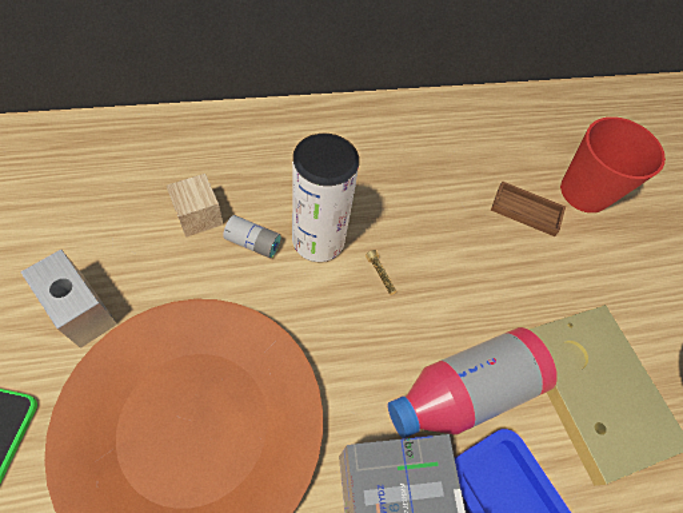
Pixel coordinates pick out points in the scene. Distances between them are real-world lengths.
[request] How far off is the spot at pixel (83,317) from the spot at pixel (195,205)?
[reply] 13.7 cm
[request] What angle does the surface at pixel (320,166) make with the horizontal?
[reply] 0 degrees
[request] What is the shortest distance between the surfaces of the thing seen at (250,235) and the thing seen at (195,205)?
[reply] 1.2 cm
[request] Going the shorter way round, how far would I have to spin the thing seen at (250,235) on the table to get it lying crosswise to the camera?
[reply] 23 degrees
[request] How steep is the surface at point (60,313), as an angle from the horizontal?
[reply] 0 degrees
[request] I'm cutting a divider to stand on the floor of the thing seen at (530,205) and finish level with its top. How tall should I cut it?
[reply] 0.8 cm
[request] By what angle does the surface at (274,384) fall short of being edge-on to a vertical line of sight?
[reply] 69 degrees
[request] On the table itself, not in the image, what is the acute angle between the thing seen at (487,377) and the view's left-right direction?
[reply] 23 degrees
